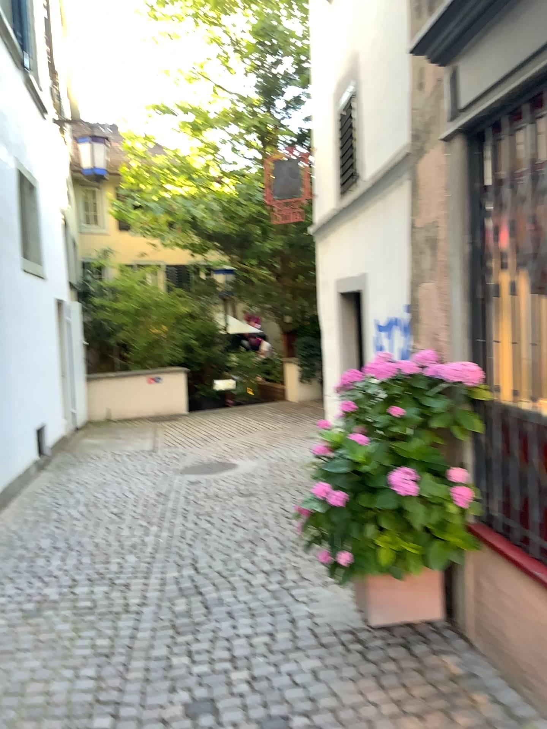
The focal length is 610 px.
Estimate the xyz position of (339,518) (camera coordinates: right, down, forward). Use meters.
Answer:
(0.31, 0.75, 2.81)

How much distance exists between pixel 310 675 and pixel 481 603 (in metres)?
0.82

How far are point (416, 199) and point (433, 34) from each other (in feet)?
3.07

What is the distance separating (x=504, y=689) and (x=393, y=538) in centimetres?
69

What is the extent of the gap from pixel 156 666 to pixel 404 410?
162 cm

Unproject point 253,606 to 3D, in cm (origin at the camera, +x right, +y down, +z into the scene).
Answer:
(-10, 137, 332)

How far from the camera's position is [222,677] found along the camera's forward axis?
264 cm

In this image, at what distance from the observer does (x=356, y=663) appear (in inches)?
104

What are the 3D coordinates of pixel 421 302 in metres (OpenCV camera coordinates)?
(0.84, -0.31, 3.43)

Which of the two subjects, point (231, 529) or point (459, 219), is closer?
point (459, 219)

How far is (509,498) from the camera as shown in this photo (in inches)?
101

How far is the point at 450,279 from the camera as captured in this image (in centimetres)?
278

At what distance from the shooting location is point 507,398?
2.59m

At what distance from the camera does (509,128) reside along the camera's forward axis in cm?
237

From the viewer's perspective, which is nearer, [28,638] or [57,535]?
[28,638]

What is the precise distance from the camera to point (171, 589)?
12.0 ft

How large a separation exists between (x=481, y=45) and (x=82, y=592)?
3.53 metres

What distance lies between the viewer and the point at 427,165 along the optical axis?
127 inches

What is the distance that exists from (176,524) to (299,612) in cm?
202

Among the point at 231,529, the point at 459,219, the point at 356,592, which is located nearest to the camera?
the point at 459,219

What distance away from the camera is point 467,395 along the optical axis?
2580mm

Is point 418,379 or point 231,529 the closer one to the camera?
point 418,379

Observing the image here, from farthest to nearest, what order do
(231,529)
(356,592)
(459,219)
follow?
(231,529) > (356,592) > (459,219)
